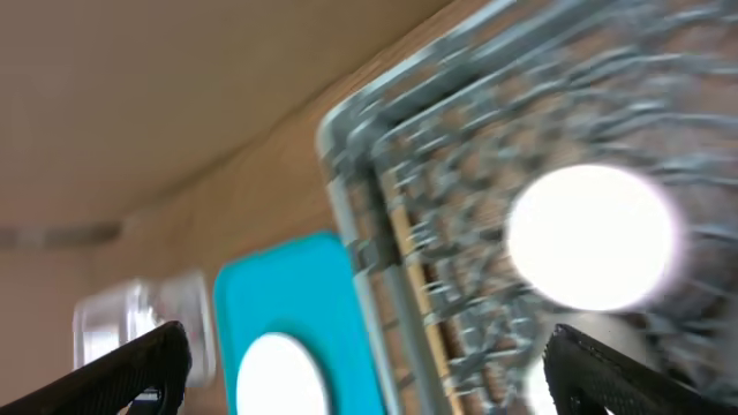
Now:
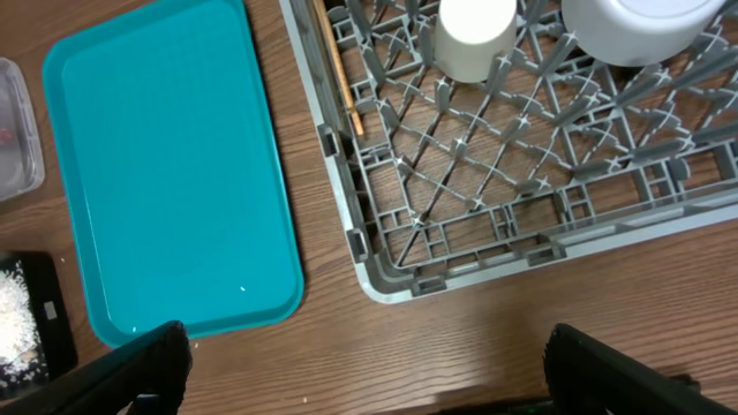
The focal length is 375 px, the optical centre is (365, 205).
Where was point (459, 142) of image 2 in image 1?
out of view
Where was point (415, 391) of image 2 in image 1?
out of view
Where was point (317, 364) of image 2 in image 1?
out of view
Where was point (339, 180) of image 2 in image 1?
out of view
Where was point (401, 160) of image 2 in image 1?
out of view
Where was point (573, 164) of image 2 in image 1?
out of view
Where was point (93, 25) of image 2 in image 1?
[246, 250]
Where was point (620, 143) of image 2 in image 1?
out of view
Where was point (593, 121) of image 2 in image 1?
out of view
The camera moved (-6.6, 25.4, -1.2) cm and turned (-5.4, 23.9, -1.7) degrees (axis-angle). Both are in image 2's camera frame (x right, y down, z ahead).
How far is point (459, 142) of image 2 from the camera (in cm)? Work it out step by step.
Same point in image 1: out of view, so can't triangulate
Estimated depth ≈ 35.9 cm
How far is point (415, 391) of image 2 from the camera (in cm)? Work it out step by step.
Same point in image 1: out of view, so can't triangulate
Estimated depth ≈ 40.1 cm
